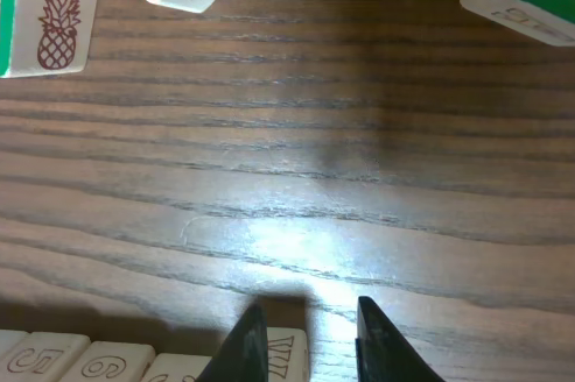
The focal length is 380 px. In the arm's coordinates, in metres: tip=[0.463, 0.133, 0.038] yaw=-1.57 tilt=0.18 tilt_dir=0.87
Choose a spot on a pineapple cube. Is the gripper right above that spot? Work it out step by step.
Pineapple cube: at (13, 30)
Spot straight below the gripper: (318, 252)
Offset right in the image ≈ -0.074 m
Offset up in the image ≈ 0.072 m
Image right, in the arm's axes = (cos(yaw), sin(yaw)) = (cos(-1.57), sin(-1.57)) = (0.001, -1.000)
Image up, in the arm's axes = (-sin(yaw), cos(yaw)) = (1.000, 0.001)
Move = offset right · image right + offset up · image up = -0.074 · (0.001, -1.000) + 0.072 · (1.000, 0.001) = (0.072, 0.074) m
Target = tip + move = (0.463, 0.133) + (0.072, 0.074) = (0.535, 0.207) m
Length of the move = √(0.072² + 0.074²) = 0.103 m
Lined up (within 0.02 m)? 0.103 ≥ 0.02, so no
